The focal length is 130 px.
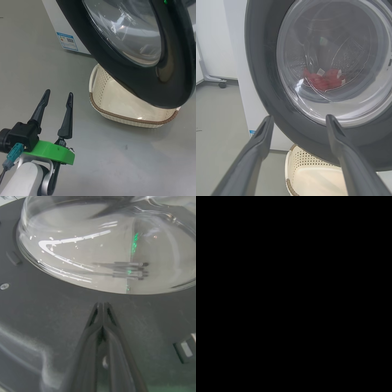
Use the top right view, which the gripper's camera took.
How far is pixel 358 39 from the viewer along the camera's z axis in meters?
0.380

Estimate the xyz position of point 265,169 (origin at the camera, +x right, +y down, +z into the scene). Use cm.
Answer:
(-11.8, 30.2, 53.7)

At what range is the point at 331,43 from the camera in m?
0.412

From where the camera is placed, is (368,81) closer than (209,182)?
Yes

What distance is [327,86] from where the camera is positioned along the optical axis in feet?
1.594

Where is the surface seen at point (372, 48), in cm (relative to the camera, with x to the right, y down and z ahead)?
(22.2, -14.1, 37.2)

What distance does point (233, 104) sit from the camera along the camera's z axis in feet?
3.118

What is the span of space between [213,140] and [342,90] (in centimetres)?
66.2

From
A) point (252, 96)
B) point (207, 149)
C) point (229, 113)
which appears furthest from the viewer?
point (229, 113)

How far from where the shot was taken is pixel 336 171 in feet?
1.749

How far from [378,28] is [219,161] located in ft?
2.454

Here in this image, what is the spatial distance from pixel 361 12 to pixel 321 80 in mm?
224

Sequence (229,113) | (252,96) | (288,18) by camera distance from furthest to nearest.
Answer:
1. (229,113)
2. (252,96)
3. (288,18)

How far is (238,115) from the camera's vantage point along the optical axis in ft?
2.764

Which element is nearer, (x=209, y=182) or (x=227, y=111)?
(x=209, y=182)

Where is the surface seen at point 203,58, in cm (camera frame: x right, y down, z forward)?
(-74.6, -32.9, 110.5)

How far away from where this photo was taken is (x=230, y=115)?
0.845 meters

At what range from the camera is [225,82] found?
3.930ft

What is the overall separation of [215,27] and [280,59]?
87.5 centimetres

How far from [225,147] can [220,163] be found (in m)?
0.085

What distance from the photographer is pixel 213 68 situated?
114.4 cm

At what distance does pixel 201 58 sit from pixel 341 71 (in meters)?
1.151

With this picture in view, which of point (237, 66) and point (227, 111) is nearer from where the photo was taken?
point (237, 66)
